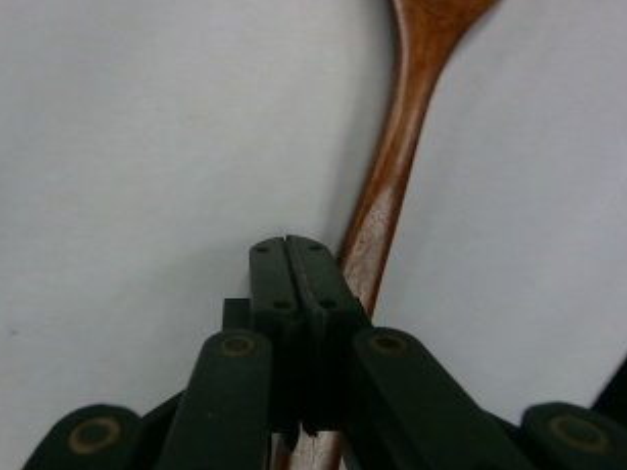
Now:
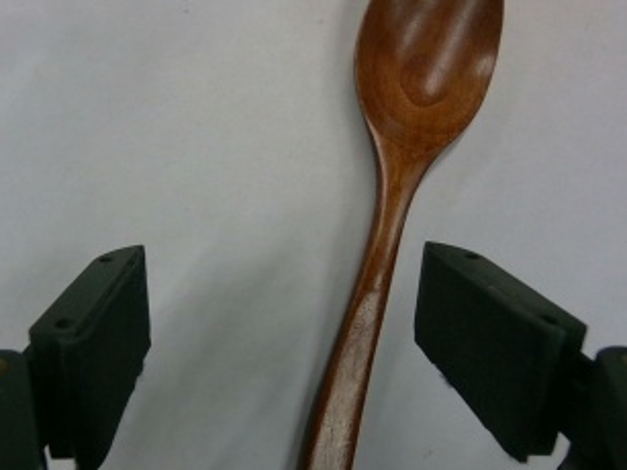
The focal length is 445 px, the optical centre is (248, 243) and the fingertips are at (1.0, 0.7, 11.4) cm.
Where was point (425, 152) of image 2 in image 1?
[457, 19]
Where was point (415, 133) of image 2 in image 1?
out of view
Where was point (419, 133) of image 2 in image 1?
out of view
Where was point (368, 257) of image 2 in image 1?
[380, 153]
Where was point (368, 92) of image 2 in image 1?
out of view
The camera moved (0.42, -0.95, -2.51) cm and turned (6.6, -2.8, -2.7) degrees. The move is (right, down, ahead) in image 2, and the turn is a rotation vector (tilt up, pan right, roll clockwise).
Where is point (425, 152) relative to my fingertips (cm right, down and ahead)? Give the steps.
In image 1: (457, 19)
Lens distortion: small
With the camera's turn undone = (457, 19) rotated by (-6.6, 2.8, 2.7) degrees = (482, 86)
Parallax in y = 86 - 152 = -66 px
Pixels from centre = 86 - 243 = -157 px
Depth = (focal length * move down - pixels from centre * move ahead) / parallax = (445 * (-0.95) - (-157) * (-2.51)) / (-66) = (-422.75 - 394.07) / (-66) = -816.82 / (-66) = 12.4 cm
Right of the camera = (x - centre x) * depth / focal length = (425 - 248) * 12.4 / 445 = 4.9 cm
Down from the camera = (y - centre y) * depth / focal length = (152 - 243) * 12.4 / 445 = -2.5 cm
From the fingertips = (right, down, depth) - fingertips = (4.9, -2.5, 12.4) - (1.0, 0.7, 11.4) = (3.9, -3.2, 1.0) cm
If I closed now, would that point be between the fingertips? no
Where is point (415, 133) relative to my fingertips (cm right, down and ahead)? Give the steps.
In image 1: out of view, so can't triangulate
Estimated depth: about 13.1 cm
Right of the camera = (x - centre x) * depth / focal length = (415 - 248) * 13.1 / 445 = 4.9 cm
Down from the camera = (y - centre y) * depth / focal length = (133 - 243) * 13.1 / 445 = -3.2 cm
From the fingertips = (right, down, depth) - fingertips = (4.9, -3.2, 13.1) - (1.0, 0.7, 11.4) = (3.9, -3.9, 1.7) cm
If I closed now, would that point be between the fingertips? no
